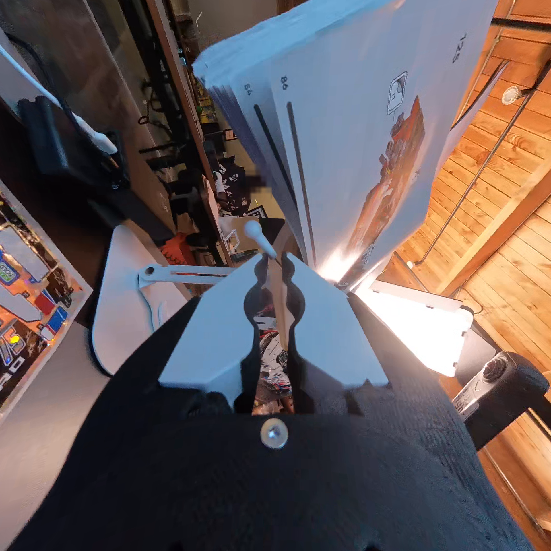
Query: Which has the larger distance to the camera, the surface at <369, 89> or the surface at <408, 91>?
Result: the surface at <408, 91>
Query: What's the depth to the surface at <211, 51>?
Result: about 9.9 cm
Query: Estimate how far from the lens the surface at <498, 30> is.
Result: about 202.1 cm
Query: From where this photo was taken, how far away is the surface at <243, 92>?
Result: about 8.7 cm
